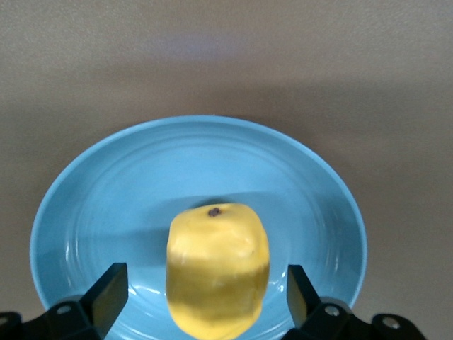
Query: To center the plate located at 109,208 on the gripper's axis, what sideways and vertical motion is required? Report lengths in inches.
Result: left 2.4 inches and up 1.4 inches
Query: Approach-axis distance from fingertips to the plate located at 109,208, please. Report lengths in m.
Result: 0.006 metres
